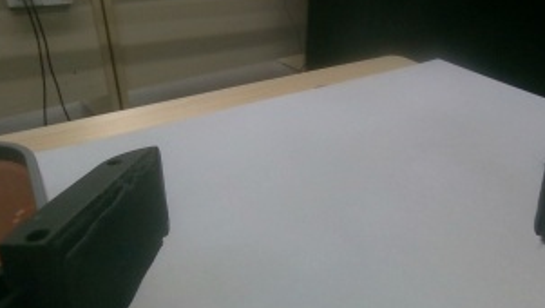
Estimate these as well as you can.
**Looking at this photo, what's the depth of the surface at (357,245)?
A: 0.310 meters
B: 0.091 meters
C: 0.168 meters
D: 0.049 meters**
A: 0.310 meters

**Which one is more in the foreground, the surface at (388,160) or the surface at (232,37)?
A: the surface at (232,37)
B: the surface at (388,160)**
B: the surface at (388,160)

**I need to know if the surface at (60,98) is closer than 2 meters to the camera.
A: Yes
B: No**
A: Yes

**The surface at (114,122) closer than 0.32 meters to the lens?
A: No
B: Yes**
A: No

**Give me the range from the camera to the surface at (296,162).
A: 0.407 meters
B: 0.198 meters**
A: 0.407 meters

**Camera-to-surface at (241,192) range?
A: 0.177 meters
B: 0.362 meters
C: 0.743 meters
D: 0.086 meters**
B: 0.362 meters

